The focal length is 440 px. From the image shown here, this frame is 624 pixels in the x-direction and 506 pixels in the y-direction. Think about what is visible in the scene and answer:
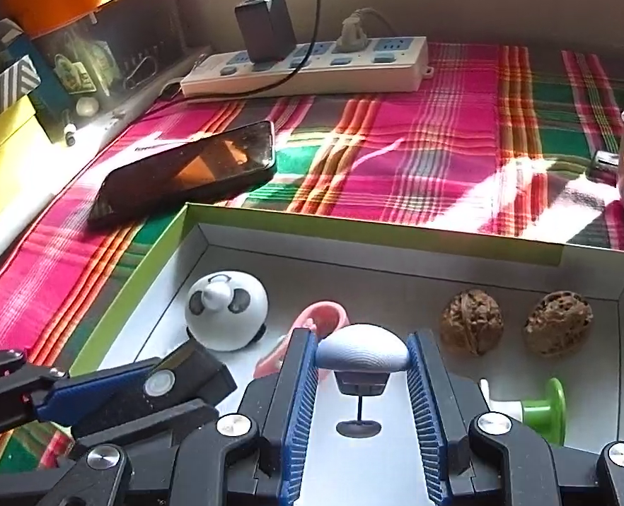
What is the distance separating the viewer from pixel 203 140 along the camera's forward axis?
0.350 m

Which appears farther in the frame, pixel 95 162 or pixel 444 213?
pixel 95 162

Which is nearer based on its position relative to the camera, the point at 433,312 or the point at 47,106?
the point at 433,312

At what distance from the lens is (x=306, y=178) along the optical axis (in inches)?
11.65

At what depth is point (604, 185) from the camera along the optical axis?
0.224 meters

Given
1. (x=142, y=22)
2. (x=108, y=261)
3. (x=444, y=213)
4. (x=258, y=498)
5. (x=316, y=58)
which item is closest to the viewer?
(x=258, y=498)

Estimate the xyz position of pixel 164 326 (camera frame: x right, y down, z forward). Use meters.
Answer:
(-0.083, 0.041, 0.233)

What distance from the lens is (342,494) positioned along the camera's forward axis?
0.153 meters

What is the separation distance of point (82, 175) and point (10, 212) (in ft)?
0.368

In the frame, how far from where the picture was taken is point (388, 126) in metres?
0.317

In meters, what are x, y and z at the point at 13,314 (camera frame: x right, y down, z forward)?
(-0.237, 0.050, 0.282)

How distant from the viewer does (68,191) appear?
0.380 meters

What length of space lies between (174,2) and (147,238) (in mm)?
425

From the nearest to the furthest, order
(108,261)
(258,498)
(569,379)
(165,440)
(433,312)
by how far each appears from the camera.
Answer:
(258,498) → (165,440) → (569,379) → (433,312) → (108,261)

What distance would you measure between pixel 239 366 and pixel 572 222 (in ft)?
0.640

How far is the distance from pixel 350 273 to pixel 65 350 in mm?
188

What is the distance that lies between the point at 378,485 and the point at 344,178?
0.194 meters

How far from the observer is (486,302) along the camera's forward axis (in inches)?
6.66

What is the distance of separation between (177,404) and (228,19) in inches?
22.33

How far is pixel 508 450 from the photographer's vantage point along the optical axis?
0.068m

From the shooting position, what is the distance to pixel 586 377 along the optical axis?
0.154 metres

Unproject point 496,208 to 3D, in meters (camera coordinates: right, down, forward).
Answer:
(0.106, -0.026, 0.235)

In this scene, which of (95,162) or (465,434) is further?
(95,162)
